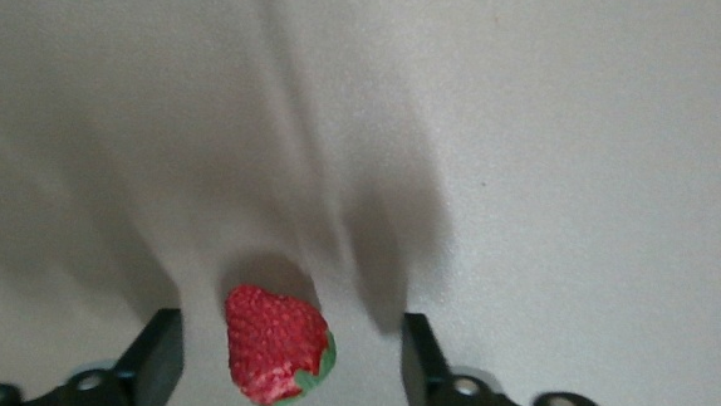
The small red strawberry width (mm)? Just about 29 millimetres.
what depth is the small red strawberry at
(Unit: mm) Approximately 134 millimetres.
